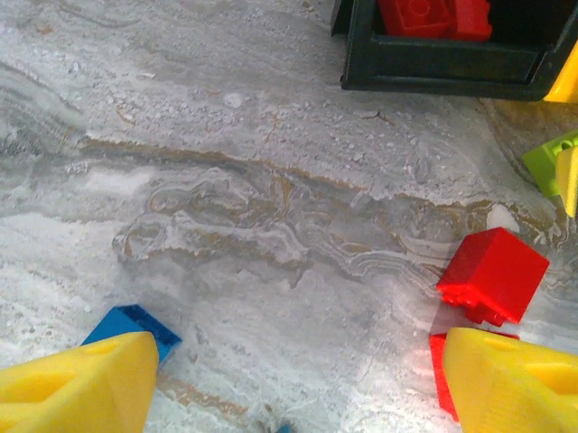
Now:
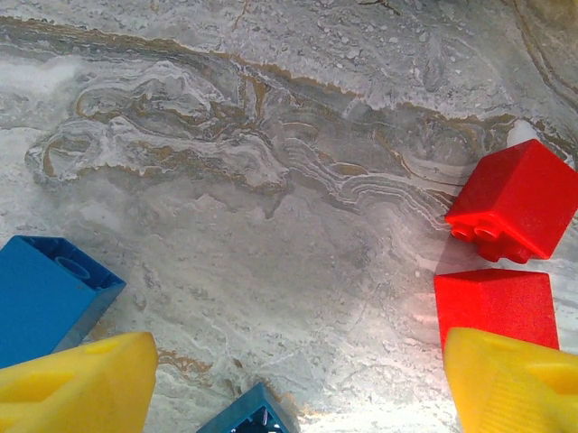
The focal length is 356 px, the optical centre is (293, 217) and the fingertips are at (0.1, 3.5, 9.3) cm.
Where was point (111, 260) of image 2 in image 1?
[171, 322]
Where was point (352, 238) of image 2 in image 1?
[360, 304]
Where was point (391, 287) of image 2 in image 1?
[393, 344]
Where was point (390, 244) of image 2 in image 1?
[391, 308]
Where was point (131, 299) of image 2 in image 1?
[186, 353]
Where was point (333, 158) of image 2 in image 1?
[344, 239]
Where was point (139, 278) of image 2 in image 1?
[192, 336]
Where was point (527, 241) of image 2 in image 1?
[500, 308]
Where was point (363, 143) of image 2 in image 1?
[367, 227]
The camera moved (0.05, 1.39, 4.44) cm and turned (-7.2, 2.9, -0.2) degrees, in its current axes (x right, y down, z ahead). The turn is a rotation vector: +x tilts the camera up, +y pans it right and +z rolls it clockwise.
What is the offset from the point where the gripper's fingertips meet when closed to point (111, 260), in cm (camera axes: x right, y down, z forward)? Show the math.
Match in image 1: (171, 322)
Lens distortion: small
With the camera's turn undone = (171, 322) rotated by (7.2, -2.9, 0.2) degrees = (154, 276)
Shift in x = 154 - 111 = 43 px
Pixels from centre = 154 - 293 = -139 px
Depth = (focal length · move right - pixels from centre · move ahead) / shift = (356 · 0.05 - (-139) · 4.44) / 43 = (17.8 - (-617.16)) / 43 = 634.96 / 43 = 14.8 cm
Right of the camera = (x - centre x) · depth / focal length = (111 - 293) · 14.8 / 356 = -7.6 cm
Down from the camera = (y - centre y) · depth / focal length = (260 - 217) · 14.8 / 356 = 1.8 cm
Offset = (right, down, depth) - fingertips = (-7.6, 1.8, 14.8) - (0.1, 3.5, 9.3) = (-7.7, -1.7, 5.5) cm
Is that point where the fingertips would close? no
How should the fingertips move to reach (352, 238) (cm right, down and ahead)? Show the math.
Match in image 1: (360, 304)
Lens distortion: small
With the camera's turn undone = (360, 304) rotated by (7.2, -2.9, 0.2) degrees = (340, 257)
Shift in y = 257 - 238 = 19 px
Pixels from centre = 257 - 217 = 40 px
Depth = (focal length · move down - pixels from centre · move ahead) / shift = (356 · 1.39 - 40 · 4.44) / 19 = (494.84 - 177.6) / 19 = 317.24 / 19 = 16.7 cm
Right of the camera = (x - centre x) · depth / focal length = (352 - 293) · 16.7 / 356 = 2.8 cm
Down from the camera = (y - centre y) · depth / focal length = (238 - 217) · 16.7 / 356 = 1.0 cm
Offset = (right, down, depth) - fingertips = (2.8, 1.0, 16.7) - (0.1, 3.5, 9.3) = (2.7, -2.5, 7.4) cm
Is that point where the fingertips would close? no
